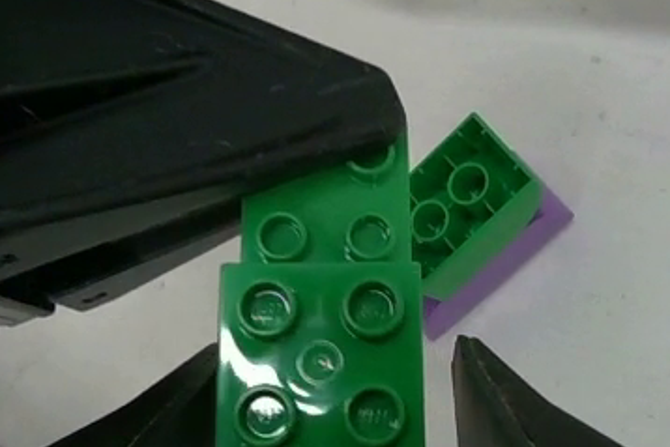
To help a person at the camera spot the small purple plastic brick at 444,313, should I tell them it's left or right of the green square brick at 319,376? Right
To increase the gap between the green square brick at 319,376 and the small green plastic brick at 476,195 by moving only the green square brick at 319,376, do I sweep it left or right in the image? Left
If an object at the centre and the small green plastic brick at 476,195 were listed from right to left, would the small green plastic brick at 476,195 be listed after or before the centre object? Before
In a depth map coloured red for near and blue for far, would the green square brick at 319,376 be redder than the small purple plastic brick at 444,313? Yes
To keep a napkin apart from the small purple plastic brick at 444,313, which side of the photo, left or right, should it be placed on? Left
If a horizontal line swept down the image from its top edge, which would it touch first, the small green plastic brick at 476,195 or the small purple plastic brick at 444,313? The small green plastic brick
